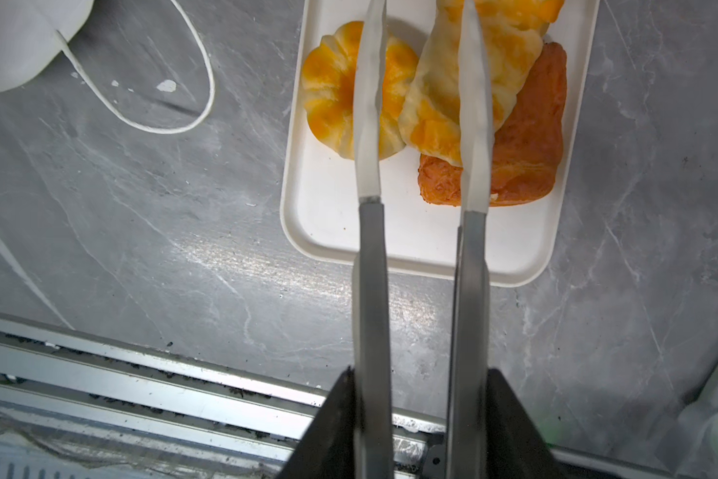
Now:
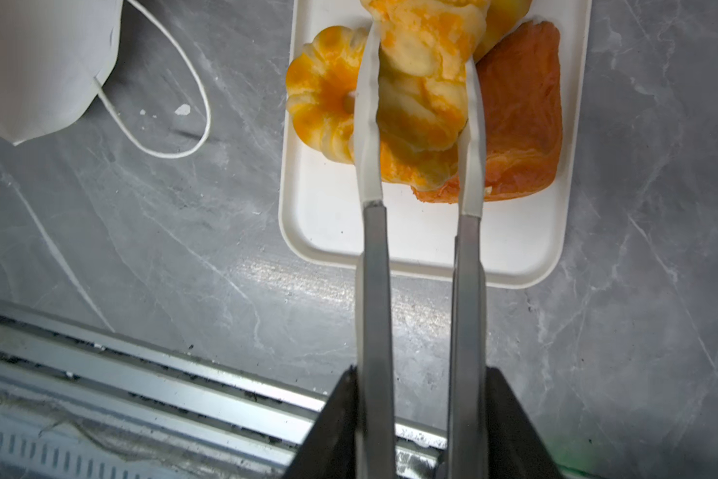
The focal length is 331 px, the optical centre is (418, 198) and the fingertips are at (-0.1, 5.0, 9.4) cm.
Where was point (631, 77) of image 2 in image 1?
[618, 101]
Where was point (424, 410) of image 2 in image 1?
[416, 398]
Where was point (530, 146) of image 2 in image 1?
[540, 161]
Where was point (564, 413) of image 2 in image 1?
[540, 396]
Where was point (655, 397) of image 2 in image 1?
[614, 378]
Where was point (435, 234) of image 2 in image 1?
[436, 233]
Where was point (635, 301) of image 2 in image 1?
[605, 298]
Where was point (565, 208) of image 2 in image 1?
[558, 215]
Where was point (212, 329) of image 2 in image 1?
[195, 325]
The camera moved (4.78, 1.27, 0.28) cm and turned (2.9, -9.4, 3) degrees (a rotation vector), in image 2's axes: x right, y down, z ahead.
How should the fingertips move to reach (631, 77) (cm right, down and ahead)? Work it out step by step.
Match in image 1: (618, 101)
Lens distortion: small
With the camera's turn undone = (618, 101) rotated by (-2.9, 9.4, -3) degrees = (691, 95)
Shift in x = 691 - 631 = 60 px
Pixels from centre = 691 - 418 = 273 px
Depth = (focal length * move right - pixels from centre * move ahead) / shift = (331 * 4.78 - 273 * 0.28) / 60 = (1582.18 - 76.44) / 60 = 1505.74 / 60 = 25.1 cm
Right of the camera: about 16.1 cm
Down from the camera: about -8.6 cm
From the fingertips = (right, down, depth) - fingertips = (16.1, -8.6, 25.1) - (-0.1, 5.0, 9.4) = (16.2, -13.6, 15.7) cm
Between the fingers? no
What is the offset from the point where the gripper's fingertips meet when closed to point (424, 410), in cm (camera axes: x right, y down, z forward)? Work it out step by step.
Match in image 1: (416, 398)
Lens distortion: small
With the camera's turn undone = (416, 398) rotated by (-2.9, 9.4, -3) degrees = (483, 423)
Shift in x = 483 - 424 = 59 px
Pixels from centre = 483 - 418 = 65 px
Depth = (focal length * move right - pixels from centre * move ahead) / shift = (331 * 4.78 - 65 * 0.28) / 59 = (1582.18 - 18.2) / 59 = 1563.98 / 59 = 26.5 cm
Right of the camera: about 0.5 cm
Down from the camera: about 16.0 cm
From the fingertips = (right, down, depth) - fingertips = (0.5, 16.0, 26.5) - (-0.1, 5.0, 9.4) = (0.6, 11.0, 17.1) cm
Between the fingers? no
